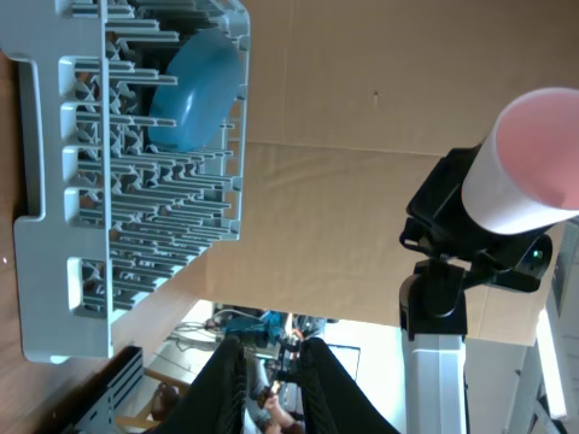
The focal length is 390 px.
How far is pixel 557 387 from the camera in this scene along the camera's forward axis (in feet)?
8.636

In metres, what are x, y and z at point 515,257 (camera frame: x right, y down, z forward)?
(0.183, 0.033, 0.324)

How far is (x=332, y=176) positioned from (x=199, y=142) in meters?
0.351

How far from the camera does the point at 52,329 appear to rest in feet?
1.294

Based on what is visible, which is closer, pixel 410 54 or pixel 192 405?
pixel 192 405

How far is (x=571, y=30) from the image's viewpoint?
737 millimetres

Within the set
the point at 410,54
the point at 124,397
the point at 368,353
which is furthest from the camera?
the point at 368,353

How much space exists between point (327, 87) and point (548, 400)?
288.6cm

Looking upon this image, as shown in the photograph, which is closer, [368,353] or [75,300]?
[75,300]

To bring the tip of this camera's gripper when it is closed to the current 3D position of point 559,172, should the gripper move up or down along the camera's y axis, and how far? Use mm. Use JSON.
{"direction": "up", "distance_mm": 58}

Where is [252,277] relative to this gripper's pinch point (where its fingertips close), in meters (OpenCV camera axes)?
(-0.086, 0.114, 0.859)

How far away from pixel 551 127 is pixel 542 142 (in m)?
0.010

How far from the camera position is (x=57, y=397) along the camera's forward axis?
0.469m

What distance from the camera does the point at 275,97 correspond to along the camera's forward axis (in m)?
0.849

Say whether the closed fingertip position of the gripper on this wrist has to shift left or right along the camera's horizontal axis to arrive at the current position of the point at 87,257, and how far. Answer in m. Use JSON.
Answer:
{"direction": "left", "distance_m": 0.193}

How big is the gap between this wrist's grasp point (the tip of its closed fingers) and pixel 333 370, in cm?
2.3

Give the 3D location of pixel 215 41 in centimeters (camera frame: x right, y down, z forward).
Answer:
(-10.4, -24.6, 54.3)

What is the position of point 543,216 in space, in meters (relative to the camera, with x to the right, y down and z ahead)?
(0.148, 0.000, 0.234)

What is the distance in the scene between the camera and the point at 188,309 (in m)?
0.876

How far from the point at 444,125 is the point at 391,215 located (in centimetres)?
21.3

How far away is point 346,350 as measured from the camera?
8.919 ft

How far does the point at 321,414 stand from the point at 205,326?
3.375m

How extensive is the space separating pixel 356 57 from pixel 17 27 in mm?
626

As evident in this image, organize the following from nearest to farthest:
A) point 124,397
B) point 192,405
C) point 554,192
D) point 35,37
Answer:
point 192,405 < point 554,192 < point 35,37 < point 124,397

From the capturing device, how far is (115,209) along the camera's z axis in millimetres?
484

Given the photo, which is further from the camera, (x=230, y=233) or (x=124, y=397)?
(x=230, y=233)

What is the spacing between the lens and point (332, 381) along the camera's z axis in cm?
7.1
